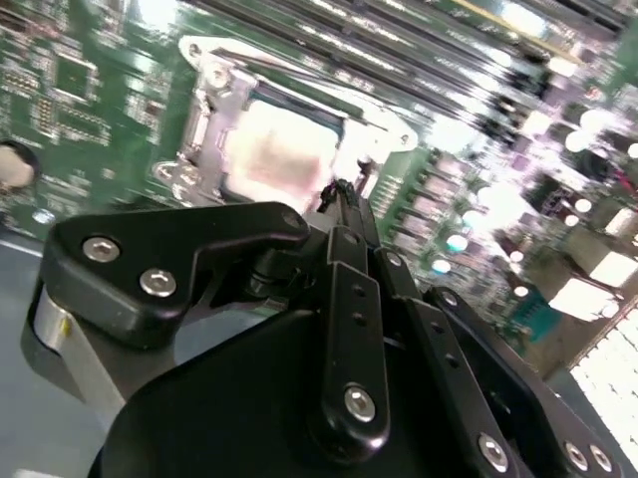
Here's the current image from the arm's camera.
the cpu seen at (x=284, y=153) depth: 17.0 cm
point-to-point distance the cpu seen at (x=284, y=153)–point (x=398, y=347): 10.4 cm
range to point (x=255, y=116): 16.3 cm
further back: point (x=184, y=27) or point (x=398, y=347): point (x=184, y=27)
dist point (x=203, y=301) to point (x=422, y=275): 13.8 cm
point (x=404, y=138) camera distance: 17.3 cm
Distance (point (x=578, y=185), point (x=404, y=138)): 8.7 cm
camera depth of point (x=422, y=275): 20.9 cm
